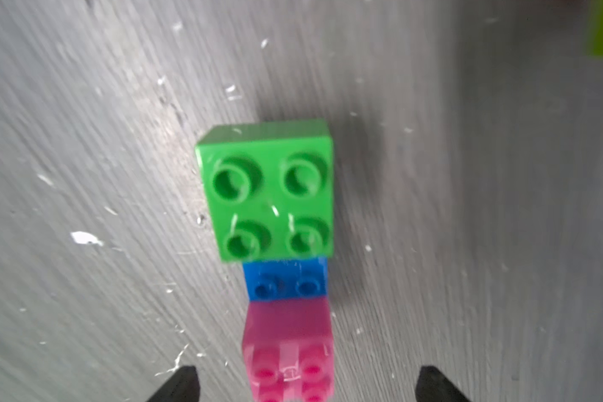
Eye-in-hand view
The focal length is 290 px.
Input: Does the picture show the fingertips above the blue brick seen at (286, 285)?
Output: no
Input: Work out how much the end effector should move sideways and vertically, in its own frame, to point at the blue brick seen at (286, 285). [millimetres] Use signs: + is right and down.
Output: -12, -21
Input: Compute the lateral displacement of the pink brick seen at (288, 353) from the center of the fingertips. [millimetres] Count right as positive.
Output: -10
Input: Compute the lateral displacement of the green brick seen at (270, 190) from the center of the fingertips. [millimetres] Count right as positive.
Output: -12
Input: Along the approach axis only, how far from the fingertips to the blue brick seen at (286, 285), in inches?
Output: 0.8
